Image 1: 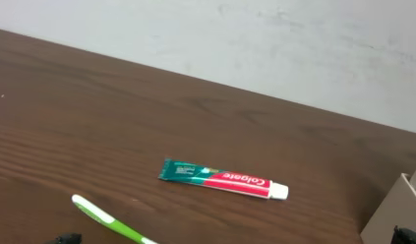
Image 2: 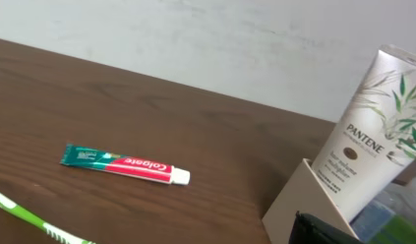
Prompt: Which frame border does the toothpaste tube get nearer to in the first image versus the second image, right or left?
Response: right

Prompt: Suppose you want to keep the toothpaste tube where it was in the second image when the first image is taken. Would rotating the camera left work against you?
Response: yes

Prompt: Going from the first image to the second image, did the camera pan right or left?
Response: right

